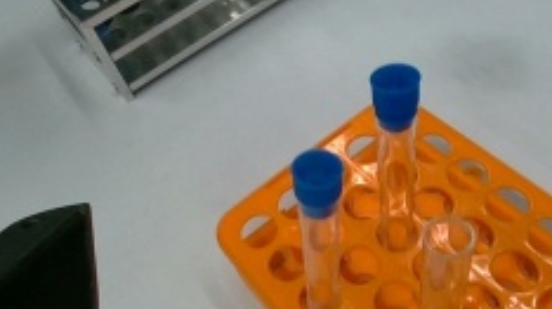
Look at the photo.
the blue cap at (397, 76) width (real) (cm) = 1.4
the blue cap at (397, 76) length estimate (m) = 0.022
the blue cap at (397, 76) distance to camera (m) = 0.167
